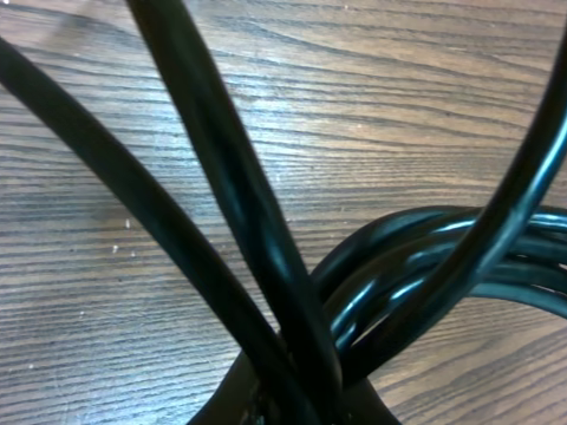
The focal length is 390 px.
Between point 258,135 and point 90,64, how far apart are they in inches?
2.72

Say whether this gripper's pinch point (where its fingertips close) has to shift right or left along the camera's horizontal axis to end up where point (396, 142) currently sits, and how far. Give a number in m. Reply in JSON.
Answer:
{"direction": "right", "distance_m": 0.053}

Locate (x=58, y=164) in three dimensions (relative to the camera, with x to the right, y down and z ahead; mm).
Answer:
(-83, -18, 147)

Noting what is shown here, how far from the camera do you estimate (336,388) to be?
0.063 meters

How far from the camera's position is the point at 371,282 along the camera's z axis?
93mm

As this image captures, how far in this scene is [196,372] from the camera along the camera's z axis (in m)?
0.165

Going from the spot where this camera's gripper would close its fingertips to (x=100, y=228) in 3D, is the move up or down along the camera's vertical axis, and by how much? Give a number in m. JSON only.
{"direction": "up", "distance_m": 0.028}

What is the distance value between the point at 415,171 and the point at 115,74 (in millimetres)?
144

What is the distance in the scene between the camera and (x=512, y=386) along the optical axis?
22.3cm

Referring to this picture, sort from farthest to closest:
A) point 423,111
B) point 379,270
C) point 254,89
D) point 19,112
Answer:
point 423,111
point 254,89
point 19,112
point 379,270

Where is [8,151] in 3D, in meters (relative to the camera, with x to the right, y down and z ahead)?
(-0.098, -0.022, 0.142)

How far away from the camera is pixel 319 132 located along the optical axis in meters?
0.178

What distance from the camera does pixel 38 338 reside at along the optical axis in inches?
5.77

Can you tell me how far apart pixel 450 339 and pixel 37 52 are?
0.232 meters

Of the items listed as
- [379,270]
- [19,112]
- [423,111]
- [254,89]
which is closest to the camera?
[379,270]

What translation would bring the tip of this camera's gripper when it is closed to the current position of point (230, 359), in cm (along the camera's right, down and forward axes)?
(-2.7, 3.1, 7.4)

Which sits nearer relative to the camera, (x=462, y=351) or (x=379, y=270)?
(x=379, y=270)

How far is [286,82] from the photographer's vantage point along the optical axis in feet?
0.566

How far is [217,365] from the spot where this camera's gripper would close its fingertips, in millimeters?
86

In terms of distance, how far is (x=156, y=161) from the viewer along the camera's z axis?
156mm

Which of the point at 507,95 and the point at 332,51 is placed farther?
the point at 507,95

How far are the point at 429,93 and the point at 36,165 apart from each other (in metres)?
0.181

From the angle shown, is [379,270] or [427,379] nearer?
[379,270]

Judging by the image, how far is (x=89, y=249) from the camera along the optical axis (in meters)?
0.151

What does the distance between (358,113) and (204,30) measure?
3.08 inches

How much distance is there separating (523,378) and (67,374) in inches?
9.67

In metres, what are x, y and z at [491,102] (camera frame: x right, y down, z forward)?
(0.119, -0.063, 0.210)
